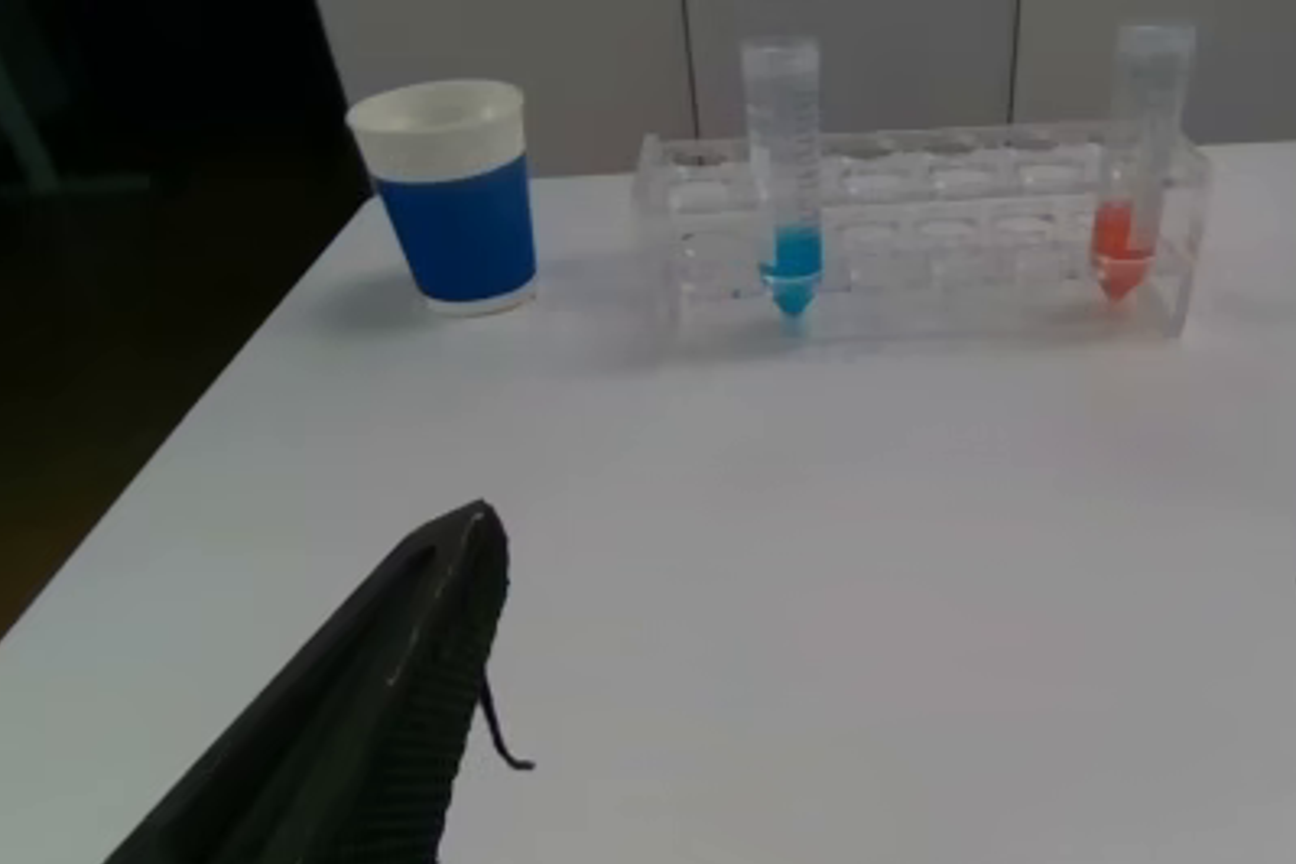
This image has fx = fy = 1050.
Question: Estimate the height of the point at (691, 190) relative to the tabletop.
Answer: 6.3 centimetres

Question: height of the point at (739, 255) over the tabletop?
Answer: 4.1 centimetres

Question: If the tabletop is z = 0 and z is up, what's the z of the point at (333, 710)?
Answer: 16.4 centimetres

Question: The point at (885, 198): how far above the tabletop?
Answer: 6.3 centimetres

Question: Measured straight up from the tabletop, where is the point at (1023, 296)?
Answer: 1.6 centimetres

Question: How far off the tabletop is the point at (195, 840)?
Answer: 16.5 centimetres

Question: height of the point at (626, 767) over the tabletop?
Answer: 0.0 centimetres

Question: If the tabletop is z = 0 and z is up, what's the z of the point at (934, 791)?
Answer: 0.0 centimetres

